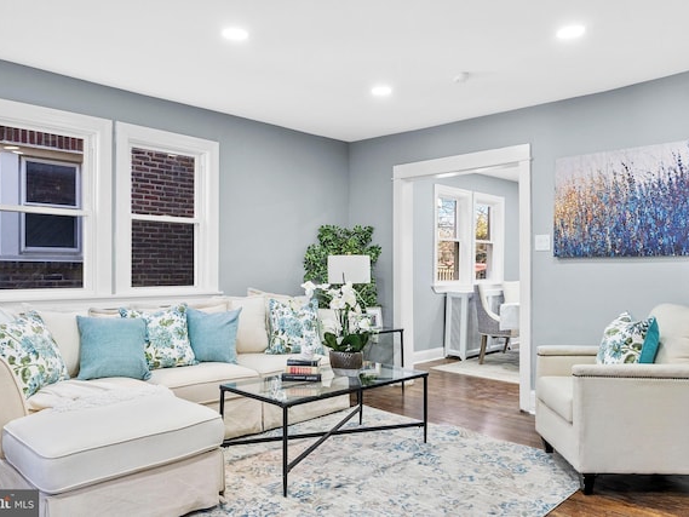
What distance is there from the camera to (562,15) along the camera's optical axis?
9.50 ft

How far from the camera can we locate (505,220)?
8000 mm

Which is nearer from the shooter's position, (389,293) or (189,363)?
(189,363)

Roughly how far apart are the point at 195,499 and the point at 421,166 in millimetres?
3660

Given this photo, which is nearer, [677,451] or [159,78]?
[677,451]

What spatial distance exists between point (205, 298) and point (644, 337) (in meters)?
3.25

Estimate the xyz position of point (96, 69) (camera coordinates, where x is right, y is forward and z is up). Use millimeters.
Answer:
(-1684, 3721, 1281)

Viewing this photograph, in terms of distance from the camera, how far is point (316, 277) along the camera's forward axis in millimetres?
5456

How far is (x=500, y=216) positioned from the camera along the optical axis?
794 cm

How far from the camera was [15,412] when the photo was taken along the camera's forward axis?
8.08 ft

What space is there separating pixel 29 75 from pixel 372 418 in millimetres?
3400

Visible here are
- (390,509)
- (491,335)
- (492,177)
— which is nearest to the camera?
(390,509)

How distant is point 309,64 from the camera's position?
363 cm

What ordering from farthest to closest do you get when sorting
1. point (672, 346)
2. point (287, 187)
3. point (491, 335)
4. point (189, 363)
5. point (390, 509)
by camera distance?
point (491, 335) > point (287, 187) > point (189, 363) > point (672, 346) > point (390, 509)

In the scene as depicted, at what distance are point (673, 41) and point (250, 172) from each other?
3338mm

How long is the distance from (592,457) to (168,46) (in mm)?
3311

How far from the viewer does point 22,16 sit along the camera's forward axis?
2928 mm

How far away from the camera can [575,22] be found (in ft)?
9.77

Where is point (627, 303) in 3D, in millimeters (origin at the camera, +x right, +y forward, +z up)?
(2049, 3980, -324)

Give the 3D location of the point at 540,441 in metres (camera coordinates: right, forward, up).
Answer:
(1.30, 3.64, -1.21)

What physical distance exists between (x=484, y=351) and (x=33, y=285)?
15.6 ft

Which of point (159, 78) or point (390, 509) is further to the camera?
point (159, 78)

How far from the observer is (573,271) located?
4.25 m
